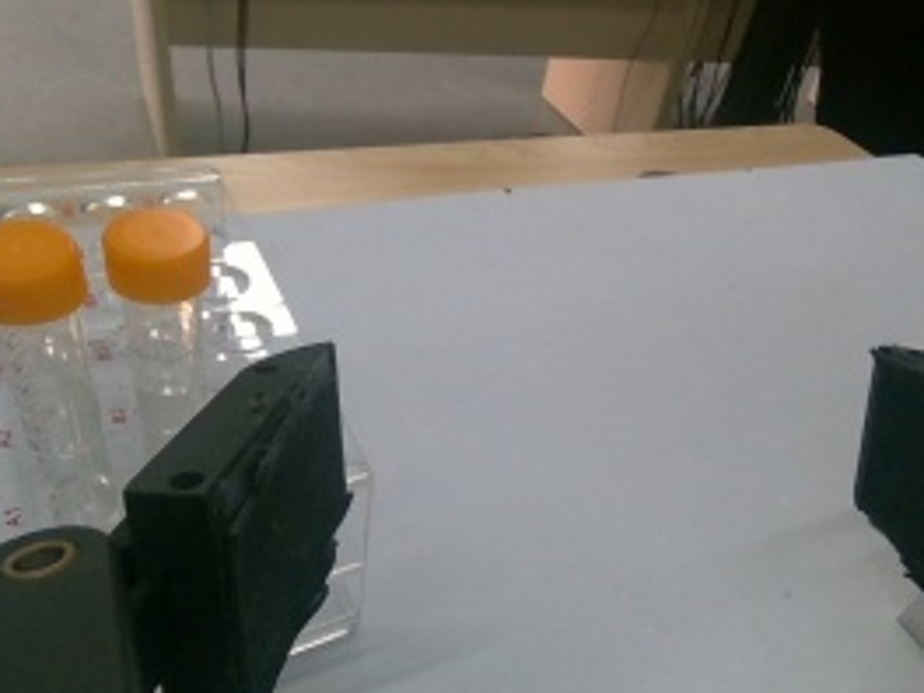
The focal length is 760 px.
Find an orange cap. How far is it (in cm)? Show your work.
Position in the image: (15, 260)
Opposite edges: (6, 221), (35, 322)
Apparent size = sqrt((35 - 6)^2 + (322 - 221)^2) = 105 px
Actual size ≈ 2.1 cm
Depth = focal length * actual size / apparent size = 760 * 2.1 / 105 = 15.2 cm
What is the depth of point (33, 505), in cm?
16.4
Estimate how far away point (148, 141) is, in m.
1.752
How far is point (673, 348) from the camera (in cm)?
37.0
